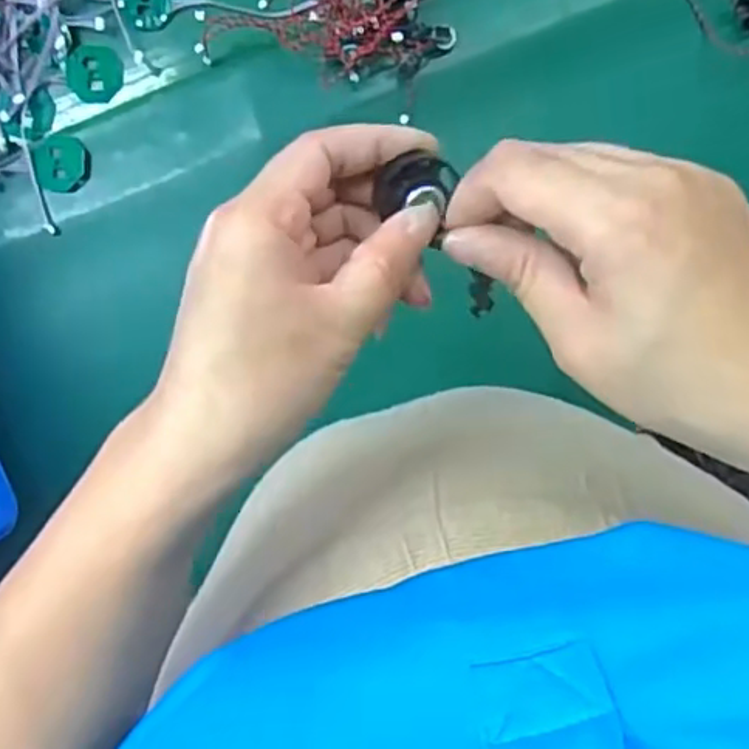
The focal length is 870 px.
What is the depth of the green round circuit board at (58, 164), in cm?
54.8
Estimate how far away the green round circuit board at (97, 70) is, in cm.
55.3
